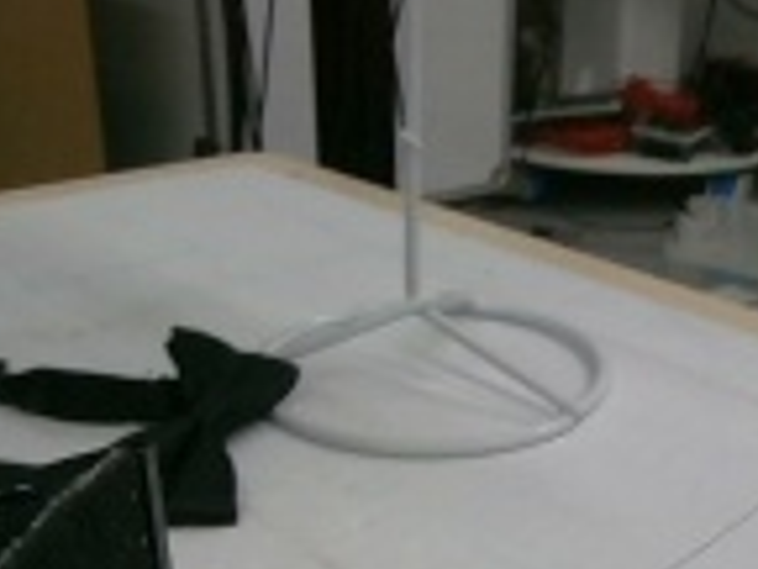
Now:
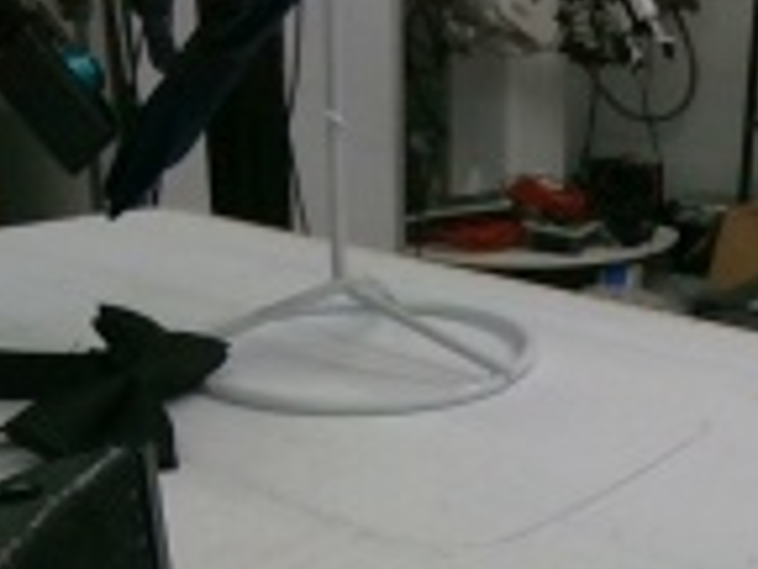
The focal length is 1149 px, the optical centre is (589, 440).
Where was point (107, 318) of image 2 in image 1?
[180, 341]
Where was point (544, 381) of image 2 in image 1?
[614, 421]
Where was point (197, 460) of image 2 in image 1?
[256, 513]
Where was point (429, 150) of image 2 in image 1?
[540, 46]
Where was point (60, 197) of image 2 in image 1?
[172, 91]
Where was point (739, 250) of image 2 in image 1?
out of view
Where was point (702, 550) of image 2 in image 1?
out of view
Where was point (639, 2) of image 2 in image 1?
out of view
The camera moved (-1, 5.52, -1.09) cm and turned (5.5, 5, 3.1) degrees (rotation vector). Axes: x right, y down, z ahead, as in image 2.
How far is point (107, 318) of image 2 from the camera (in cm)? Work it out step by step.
Match in image 1: (180, 341)
Lens distortion: small
Corrected for the turn = (180, 341) rotated by (-5.5, -5, -3.1) degrees = (62, 476)
Disparity in y = 476 - 318 = 158 px
Pixels from centre = 476 - 440 = 36 px
Depth = (focal length * move down - pixels from centre * move ahead) / disparity = (1149 * 5.52 - 36 * (-1.09)) / 158 = (6342.48 - (-39.24)) / 158 = 6381.72 / 158 = 40.4 cm
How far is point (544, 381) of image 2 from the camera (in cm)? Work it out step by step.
Match in image 1: (614, 421)
Lens distortion: small
Corrected for the turn = (614, 421) rotated by (-5.5, -5, -3.1) degrees = (515, 533)
Disparity in y = 533 - 381 = 152 px
Pixels from centre = 533 - 440 = 93 px
Depth = (focal length * move down - pixels from centre * move ahead) / disparity = (1149 * 5.52 - 93 * (-1.09)) / 152 = (6342.48 - (-101.37)) / 152 = 6443.85 / 152 = 42.4 cm
